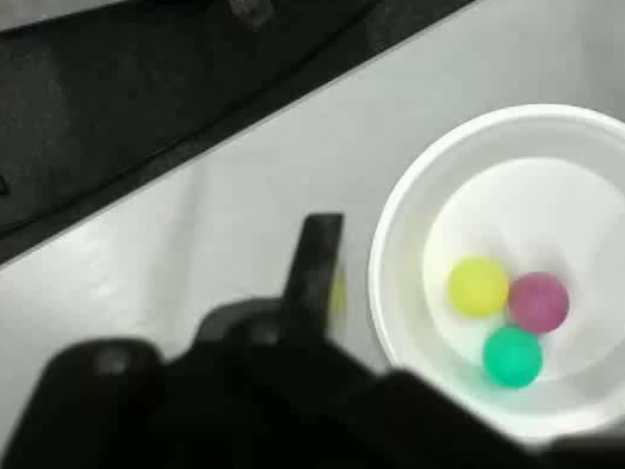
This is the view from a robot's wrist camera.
Q: Panning which way, right or left, would carry the green ball at [513, 352] out of view before it ever reaches the centre?
A: Left
Q: If you covered the right half of this photo with your hand, would most of the yellow ball at [476, 284] still be visible?
A: No
